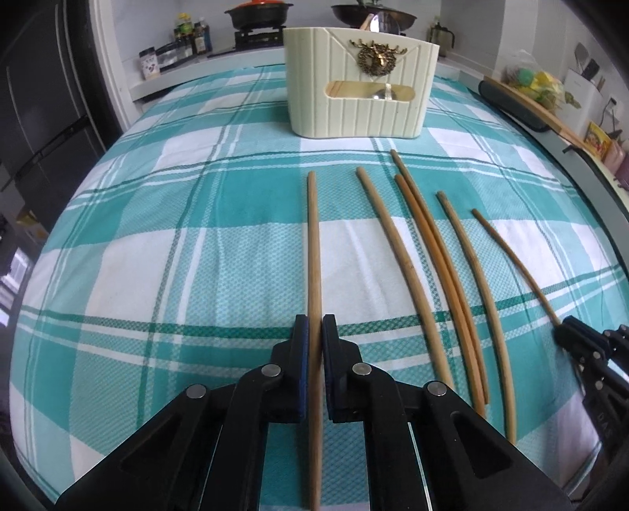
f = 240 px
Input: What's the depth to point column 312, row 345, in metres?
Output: Approximately 0.114 m
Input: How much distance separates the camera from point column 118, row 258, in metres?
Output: Approximately 0.151 m
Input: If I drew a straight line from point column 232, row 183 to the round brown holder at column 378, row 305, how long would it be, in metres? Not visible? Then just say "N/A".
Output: N/A
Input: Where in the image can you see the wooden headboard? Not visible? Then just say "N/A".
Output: N/A
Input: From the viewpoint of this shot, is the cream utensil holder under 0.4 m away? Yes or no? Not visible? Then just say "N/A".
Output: Yes
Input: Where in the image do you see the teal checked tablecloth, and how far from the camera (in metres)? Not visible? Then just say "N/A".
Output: column 157, row 244, 0.158 m
